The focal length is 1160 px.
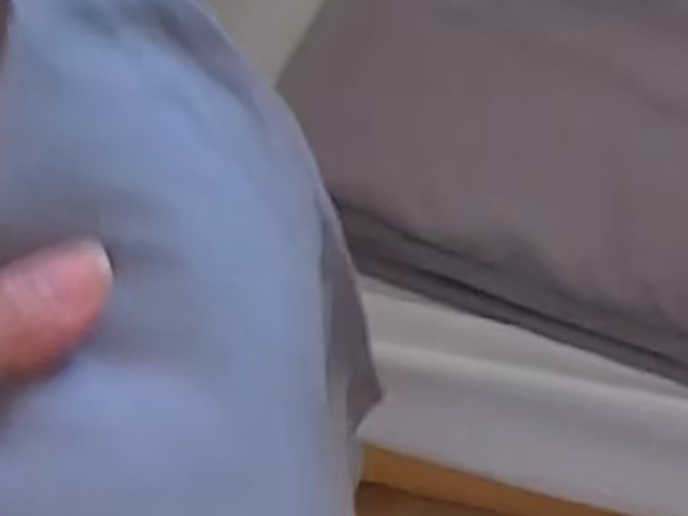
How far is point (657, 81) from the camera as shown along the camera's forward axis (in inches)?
22.57

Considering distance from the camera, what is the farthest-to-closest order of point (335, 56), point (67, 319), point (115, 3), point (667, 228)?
point (335, 56) > point (667, 228) > point (115, 3) > point (67, 319)

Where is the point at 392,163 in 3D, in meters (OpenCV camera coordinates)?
(0.025, -0.046, 0.582)

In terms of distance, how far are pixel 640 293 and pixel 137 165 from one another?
30.6cm

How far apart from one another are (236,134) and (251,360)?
0.066 meters

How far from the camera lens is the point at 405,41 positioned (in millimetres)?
587

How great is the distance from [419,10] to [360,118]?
63 millimetres

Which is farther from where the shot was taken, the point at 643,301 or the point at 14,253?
the point at 643,301

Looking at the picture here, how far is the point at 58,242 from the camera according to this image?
0.901ft

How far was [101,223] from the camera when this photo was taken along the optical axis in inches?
10.96

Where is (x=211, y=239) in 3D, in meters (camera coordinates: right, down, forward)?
(-0.032, -0.004, 0.294)

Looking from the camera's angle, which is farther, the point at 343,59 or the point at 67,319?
the point at 343,59

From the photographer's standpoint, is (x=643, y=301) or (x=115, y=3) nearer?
(x=115, y=3)

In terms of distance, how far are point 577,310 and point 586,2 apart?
164mm

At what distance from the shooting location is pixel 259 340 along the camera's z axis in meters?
0.307

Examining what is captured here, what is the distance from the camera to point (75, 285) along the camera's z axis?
27.1 centimetres

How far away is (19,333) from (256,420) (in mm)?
65

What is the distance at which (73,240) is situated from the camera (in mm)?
275

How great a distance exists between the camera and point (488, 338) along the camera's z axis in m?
0.576

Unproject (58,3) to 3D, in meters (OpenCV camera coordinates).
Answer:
(-0.066, -0.058, 0.286)

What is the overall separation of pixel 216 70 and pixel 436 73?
0.268 meters

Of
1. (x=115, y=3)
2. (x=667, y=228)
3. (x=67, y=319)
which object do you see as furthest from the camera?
(x=667, y=228)

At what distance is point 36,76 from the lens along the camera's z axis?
28.1cm
